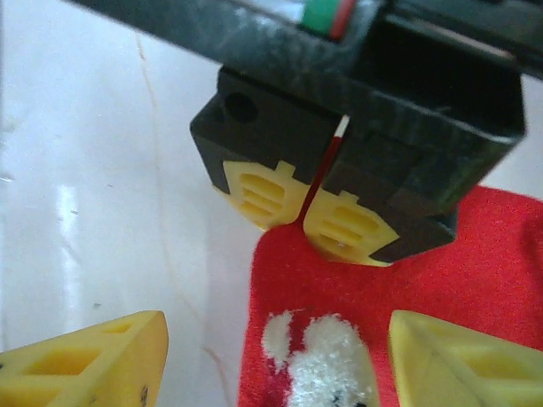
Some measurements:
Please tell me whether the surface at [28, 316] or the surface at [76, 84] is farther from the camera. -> Farther: the surface at [76, 84]
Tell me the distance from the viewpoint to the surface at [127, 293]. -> The depth is 12.0 cm.
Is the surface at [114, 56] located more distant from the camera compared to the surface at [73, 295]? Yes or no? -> Yes.
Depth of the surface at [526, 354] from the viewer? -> Its depth is about 6.8 cm.
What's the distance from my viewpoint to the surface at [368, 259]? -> Depth: 8.8 cm.
